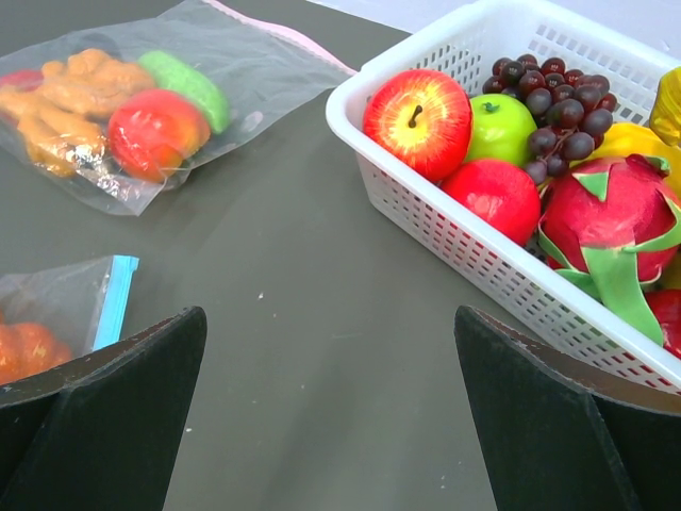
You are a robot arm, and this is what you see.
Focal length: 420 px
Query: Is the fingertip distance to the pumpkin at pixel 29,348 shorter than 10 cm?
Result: nope
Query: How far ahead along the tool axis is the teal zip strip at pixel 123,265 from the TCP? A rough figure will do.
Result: 10 cm
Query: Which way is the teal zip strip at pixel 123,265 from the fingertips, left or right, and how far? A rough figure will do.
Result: left: 15 cm
